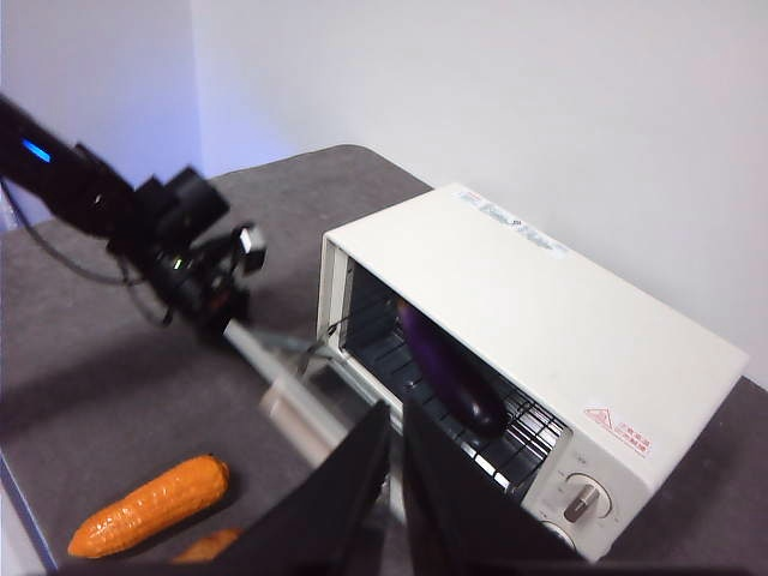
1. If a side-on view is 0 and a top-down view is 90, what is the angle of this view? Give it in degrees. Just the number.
40
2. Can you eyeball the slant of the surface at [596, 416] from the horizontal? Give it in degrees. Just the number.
1
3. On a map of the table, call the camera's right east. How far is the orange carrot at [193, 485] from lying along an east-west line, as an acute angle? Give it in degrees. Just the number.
37
